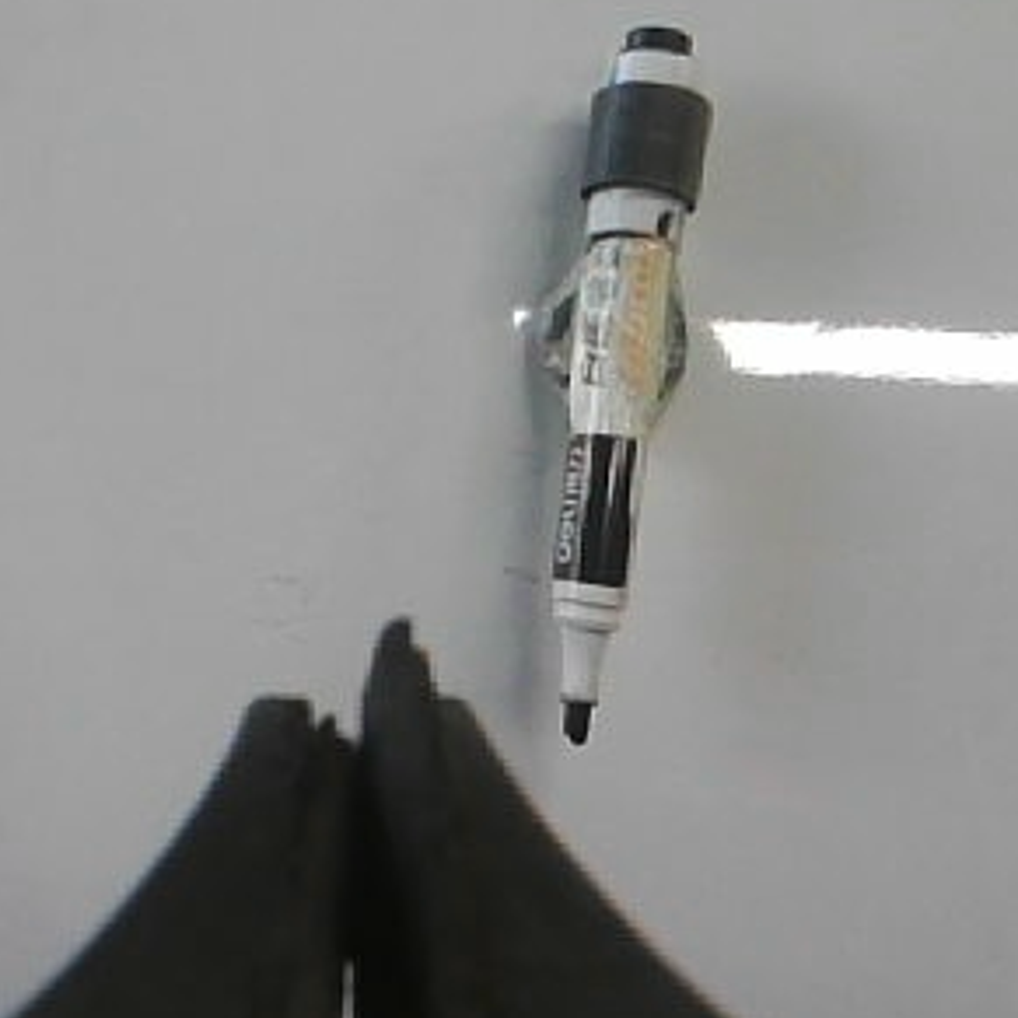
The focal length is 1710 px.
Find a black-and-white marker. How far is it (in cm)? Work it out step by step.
Pixel: (617, 379)
Opposite edges: (576, 739), (660, 30)
Apparent size = √((660 − 576)² + (739 − 30)²) = 714 px
Real size ≈ 13.9 cm
Depth = focal length × real size ÷ apparent size = 1710 × 13.9 ÷ 714 = 33.3 cm
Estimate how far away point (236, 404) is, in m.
0.354
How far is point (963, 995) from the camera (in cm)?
34.8
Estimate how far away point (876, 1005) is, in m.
0.348
